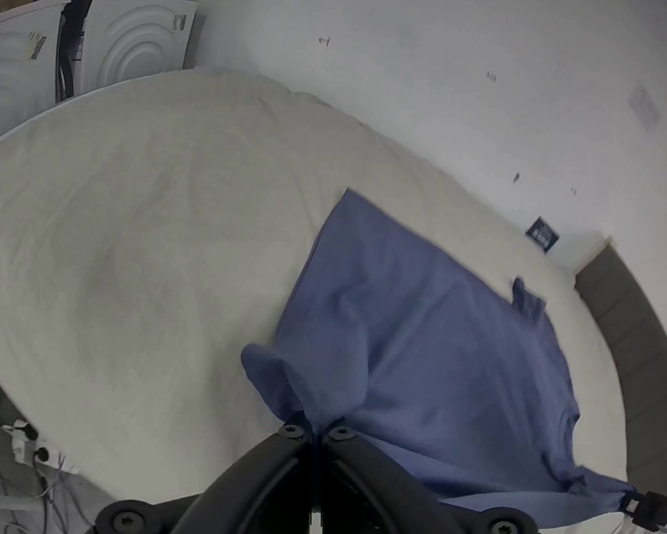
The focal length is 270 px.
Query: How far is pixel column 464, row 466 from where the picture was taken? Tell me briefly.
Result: Looks like 22.8 centimeters.
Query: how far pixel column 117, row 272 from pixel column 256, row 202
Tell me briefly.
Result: Estimated: 20.7 centimeters.
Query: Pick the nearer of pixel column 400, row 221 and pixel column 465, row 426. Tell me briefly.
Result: Pixel column 465, row 426 is closer.
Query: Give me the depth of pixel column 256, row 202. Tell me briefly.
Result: Roughly 36.7 centimeters from the viewpoint.
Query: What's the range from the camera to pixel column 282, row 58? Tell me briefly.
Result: About 94.8 centimeters.
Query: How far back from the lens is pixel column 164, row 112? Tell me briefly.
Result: Close to 45.9 centimeters.
